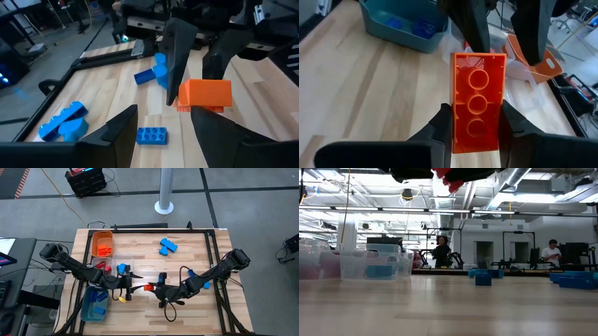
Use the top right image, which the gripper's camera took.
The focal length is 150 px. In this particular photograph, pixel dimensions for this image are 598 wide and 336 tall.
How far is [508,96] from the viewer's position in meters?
0.435

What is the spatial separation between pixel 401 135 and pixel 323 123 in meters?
0.114

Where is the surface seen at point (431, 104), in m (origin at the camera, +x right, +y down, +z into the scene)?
(-0.041, 0.041, 0.318)

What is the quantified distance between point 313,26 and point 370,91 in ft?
0.652

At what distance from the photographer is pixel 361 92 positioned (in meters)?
0.274

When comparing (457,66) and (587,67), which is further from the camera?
(587,67)

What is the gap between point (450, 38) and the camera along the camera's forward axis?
0.366 metres

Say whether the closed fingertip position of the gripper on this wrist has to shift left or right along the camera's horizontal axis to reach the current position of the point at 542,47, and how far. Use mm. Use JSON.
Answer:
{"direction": "right", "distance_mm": 60}

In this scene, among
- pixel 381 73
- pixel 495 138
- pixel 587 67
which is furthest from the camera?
pixel 587 67

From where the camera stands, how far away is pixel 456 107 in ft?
0.293

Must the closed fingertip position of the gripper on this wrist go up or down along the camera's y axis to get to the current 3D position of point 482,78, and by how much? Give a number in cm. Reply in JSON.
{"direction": "up", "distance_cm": 2.2}

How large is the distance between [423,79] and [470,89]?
0.271m

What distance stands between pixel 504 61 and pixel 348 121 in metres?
0.255

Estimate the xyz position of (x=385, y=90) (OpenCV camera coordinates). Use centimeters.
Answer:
(-12.7, 1.1, 29.6)

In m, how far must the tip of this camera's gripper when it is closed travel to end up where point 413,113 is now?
0.202

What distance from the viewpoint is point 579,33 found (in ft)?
13.918

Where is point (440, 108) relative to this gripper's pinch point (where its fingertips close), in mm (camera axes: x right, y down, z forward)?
(-33, 31, 211)

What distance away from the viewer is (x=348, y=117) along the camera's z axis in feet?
0.794

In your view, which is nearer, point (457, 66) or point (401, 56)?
point (457, 66)

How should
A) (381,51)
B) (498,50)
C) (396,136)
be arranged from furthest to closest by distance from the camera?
1. (498,50)
2. (381,51)
3. (396,136)

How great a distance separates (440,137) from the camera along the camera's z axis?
0.063m

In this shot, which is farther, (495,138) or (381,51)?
(381,51)

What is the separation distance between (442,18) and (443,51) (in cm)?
9.3

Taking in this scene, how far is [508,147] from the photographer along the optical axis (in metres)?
0.062

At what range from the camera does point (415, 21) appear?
17.41 inches

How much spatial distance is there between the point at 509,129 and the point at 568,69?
12.455 feet

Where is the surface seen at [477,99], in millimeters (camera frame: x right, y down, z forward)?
(15, 9, 89)
